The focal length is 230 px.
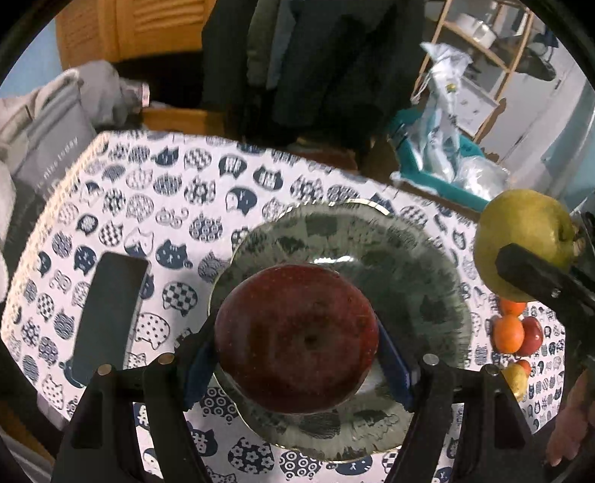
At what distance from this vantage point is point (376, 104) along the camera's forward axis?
45.7 cm

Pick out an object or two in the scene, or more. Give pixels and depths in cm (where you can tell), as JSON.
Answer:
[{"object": "pear", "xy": [522, 241]}, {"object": "glass plate", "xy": [419, 282]}, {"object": "dark red apple", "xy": [296, 337], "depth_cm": 7.3}, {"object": "dark phone", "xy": [108, 317], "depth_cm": 17.5}]

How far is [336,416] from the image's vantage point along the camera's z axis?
0.582 ft

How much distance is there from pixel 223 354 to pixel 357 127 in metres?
0.64

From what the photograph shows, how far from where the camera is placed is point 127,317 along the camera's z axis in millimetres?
182

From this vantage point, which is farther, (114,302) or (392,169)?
(392,169)

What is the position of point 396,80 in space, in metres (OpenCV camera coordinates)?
(0.218, -0.359, 0.389)

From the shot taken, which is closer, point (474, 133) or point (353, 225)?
point (353, 225)

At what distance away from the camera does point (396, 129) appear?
1.576 ft

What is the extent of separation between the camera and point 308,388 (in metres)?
0.07

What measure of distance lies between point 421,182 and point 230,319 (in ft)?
1.55

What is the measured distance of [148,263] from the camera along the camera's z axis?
0.22 meters

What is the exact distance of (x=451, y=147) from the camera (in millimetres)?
431

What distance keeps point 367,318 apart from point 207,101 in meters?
0.56

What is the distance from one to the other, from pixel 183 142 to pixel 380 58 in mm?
438

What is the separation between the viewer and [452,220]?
31.0 cm

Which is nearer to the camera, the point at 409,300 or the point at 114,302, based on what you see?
the point at 114,302

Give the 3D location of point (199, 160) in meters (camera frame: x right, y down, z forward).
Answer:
(-0.130, -0.110, 0.280)
